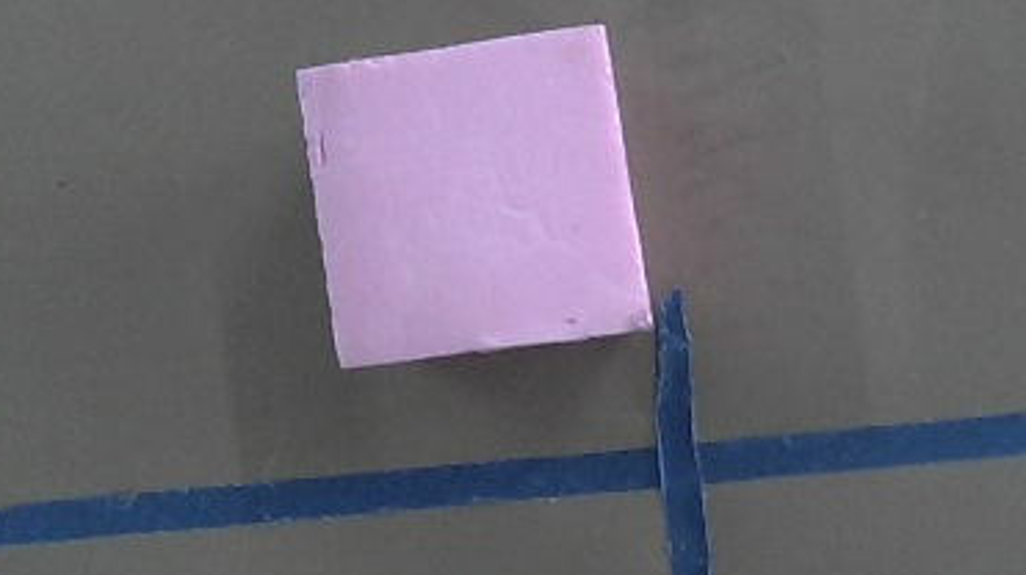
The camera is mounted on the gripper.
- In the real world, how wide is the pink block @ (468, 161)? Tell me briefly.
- For the pink block @ (468, 161), the width is 6.1 cm.
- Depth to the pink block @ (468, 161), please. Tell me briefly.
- From the lens, the pink block @ (468, 161) is about 25.3 cm away.
